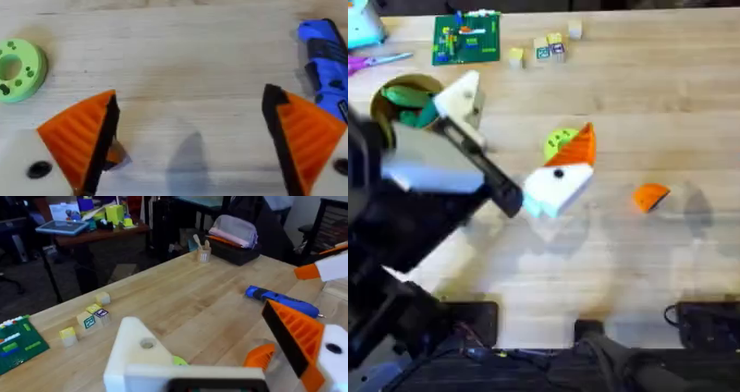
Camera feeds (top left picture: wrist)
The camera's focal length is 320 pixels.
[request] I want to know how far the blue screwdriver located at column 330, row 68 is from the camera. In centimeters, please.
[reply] 36.9 centimeters.
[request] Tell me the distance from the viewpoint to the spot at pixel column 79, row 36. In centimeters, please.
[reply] That's 45.2 centimeters.
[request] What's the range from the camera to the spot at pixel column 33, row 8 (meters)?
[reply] Its depth is about 0.470 meters.
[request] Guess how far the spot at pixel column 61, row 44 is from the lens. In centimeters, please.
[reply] That's 45.2 centimeters.
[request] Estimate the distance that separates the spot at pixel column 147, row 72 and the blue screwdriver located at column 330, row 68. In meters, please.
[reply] Roughly 0.224 meters in a straight line.
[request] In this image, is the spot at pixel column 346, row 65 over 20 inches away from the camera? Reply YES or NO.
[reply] NO
